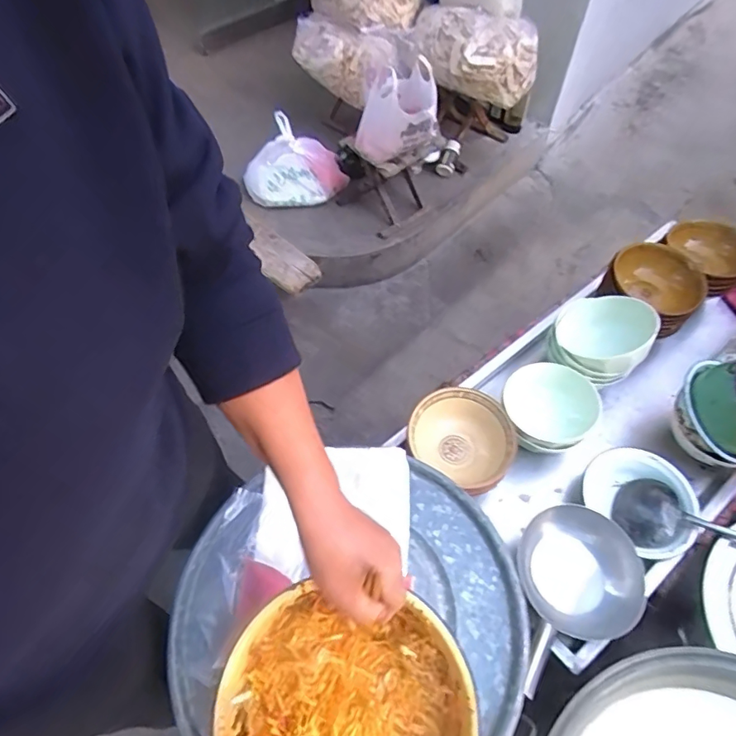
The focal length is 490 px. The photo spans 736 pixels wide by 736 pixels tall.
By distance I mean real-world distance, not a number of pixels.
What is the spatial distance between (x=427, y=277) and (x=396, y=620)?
4.227 feet

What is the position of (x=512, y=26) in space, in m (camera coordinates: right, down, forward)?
(0.428, -1.012, 1.464)

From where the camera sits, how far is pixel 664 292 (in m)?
1.026

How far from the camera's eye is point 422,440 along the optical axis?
95.7 cm

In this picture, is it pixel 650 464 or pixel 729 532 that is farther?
pixel 650 464

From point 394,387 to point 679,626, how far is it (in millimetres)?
890

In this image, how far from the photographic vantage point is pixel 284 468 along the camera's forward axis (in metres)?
0.403

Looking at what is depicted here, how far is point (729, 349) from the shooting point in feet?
3.532

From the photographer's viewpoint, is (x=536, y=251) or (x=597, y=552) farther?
(x=536, y=251)

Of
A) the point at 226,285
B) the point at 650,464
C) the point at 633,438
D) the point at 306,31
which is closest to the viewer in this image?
the point at 226,285

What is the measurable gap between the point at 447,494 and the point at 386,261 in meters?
1.032

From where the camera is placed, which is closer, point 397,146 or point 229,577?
point 229,577

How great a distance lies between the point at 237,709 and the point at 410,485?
1.078 feet

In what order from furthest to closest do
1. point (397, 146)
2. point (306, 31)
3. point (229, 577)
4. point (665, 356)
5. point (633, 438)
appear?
point (306, 31), point (397, 146), point (665, 356), point (633, 438), point (229, 577)

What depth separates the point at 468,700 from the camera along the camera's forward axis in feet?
1.550

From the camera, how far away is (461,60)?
1.406m

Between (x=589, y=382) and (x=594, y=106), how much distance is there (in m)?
1.546

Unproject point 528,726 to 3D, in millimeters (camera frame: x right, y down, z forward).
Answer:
(215, 482, 664)

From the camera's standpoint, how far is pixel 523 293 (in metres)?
1.641

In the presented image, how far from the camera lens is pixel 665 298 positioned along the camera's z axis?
101.9 centimetres

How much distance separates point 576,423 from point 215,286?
31.04 inches

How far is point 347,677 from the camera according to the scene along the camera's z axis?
0.500 metres

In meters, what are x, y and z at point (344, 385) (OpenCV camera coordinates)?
(-0.073, 0.055, 1.529)
